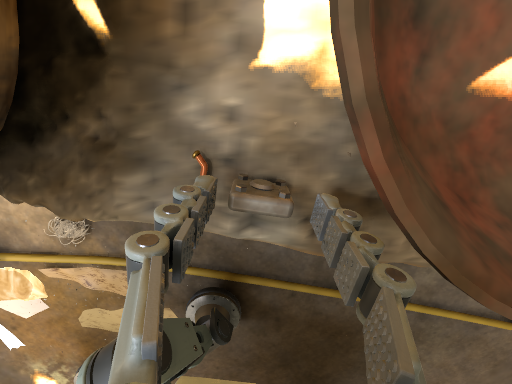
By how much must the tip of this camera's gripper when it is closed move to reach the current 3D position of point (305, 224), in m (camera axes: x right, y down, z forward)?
(0.035, 0.015, 0.053)

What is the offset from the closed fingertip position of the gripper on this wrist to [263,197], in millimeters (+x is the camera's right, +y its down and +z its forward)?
(-1, -9, 2)

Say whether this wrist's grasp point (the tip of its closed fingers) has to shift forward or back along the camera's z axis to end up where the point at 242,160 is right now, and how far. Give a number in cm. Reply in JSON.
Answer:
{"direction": "forward", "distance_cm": 3.6}

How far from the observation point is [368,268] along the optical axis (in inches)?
3.81

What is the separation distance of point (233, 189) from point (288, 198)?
0.116 ft

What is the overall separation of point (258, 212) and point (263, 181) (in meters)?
0.026

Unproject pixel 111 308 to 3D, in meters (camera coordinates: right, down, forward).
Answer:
(-0.253, 0.204, 0.428)

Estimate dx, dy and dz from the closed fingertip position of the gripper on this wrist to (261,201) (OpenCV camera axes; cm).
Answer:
(-0.3, -0.6, 0.1)

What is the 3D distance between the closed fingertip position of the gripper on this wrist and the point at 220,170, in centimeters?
5.9

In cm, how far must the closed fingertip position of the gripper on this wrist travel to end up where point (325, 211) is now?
3.5

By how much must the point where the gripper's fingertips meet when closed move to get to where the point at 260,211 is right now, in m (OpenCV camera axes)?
(-0.003, 0.000, 0.003)

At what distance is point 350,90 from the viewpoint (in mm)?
80

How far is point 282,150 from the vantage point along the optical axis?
181mm

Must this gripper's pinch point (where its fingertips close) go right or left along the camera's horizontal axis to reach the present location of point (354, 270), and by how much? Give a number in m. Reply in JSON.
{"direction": "right", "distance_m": 0.035}

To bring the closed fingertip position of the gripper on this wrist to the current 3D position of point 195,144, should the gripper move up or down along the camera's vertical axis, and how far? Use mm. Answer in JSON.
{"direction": "up", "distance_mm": 47}

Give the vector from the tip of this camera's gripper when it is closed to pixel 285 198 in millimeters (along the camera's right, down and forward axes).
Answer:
(13, -8, 5)

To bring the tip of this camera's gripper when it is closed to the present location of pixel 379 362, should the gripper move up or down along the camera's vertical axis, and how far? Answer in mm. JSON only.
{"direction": "down", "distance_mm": 39}

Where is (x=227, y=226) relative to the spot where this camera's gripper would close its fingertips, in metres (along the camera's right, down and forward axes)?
(-0.029, 0.016, 0.051)

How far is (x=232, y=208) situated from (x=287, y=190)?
0.043 metres

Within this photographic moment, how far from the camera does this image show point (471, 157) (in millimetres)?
173
